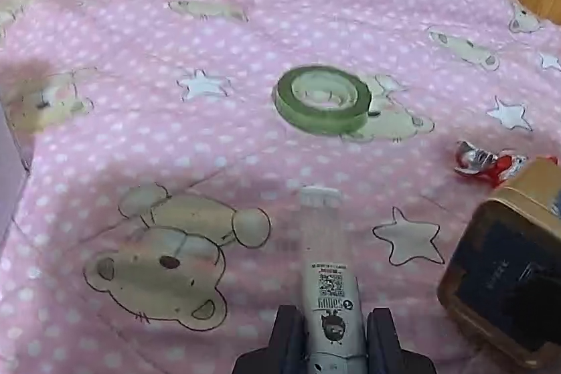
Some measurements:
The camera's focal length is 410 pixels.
Prompt: Which way across the photo must the gold tin seen at <533, 253> be dragged so that it reaches the green tape roll? Answer right or left.
Response: left

Prompt: If the robot picked up the gold tin seen at <533, 253>, would it need to carry it left or right to reach the small grey tube?
Response: left

Prompt: Is the green tape roll thinner than 3.4 cm in width?
Response: no

Prompt: Vertically in the frame, which direction is the gold tin seen at <533, 253> from the green tape roll: down or up?
Response: down

Prompt: Camera-relative depth: does the gold tin seen at <533, 253> move closer or farther to get to the green tape roll?
Response: farther

Prompt: In the image, is the small grey tube down or up with respect to the green tape roll?
Response: down

Prompt: The small grey tube is fixed. To meet it, should the green tape roll go farther from the camera or closer to the camera? Reply with one of those two words.
Response: closer

